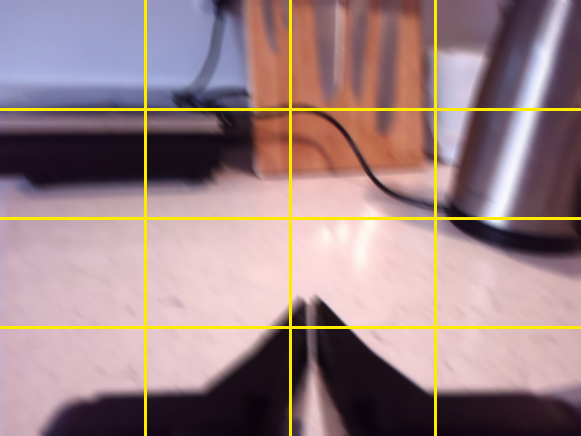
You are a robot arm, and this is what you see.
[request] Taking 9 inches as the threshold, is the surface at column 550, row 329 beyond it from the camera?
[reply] yes
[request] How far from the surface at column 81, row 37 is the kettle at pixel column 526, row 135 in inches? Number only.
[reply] 25
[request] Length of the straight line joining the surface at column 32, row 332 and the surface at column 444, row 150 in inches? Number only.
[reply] 25
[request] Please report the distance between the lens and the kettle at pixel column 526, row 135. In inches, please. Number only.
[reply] 15
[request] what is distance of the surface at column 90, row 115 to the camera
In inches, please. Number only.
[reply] 17
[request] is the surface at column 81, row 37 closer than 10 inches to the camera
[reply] no
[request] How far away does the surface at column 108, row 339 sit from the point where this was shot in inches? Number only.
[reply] 10
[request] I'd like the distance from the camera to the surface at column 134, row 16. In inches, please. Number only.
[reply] 25
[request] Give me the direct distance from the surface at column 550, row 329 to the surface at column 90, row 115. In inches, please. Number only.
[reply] 19
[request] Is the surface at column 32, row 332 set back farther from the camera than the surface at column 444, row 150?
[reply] no
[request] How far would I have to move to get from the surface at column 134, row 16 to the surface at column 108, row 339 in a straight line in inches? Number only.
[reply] 22
